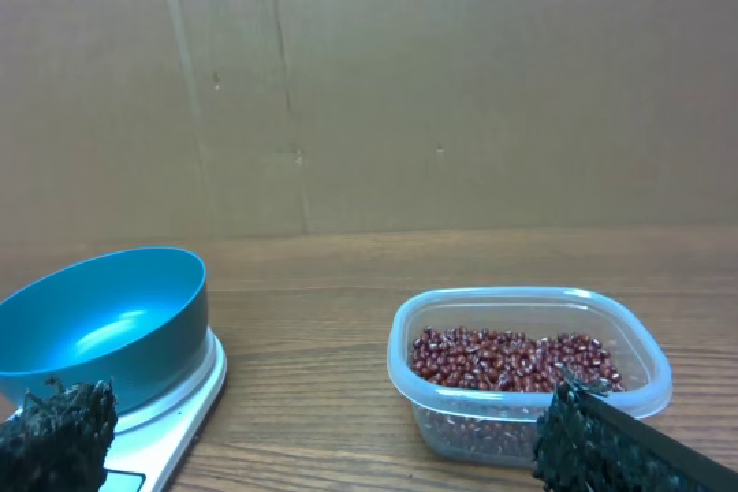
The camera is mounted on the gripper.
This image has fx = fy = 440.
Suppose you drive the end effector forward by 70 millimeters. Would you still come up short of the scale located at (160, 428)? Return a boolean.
True
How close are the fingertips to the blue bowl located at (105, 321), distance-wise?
15 inches
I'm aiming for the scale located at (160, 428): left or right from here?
Left
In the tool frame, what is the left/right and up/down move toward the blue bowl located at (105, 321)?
8 inches to the left and 6 inches down
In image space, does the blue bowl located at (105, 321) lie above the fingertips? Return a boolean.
True
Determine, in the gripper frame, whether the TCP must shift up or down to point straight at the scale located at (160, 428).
Down
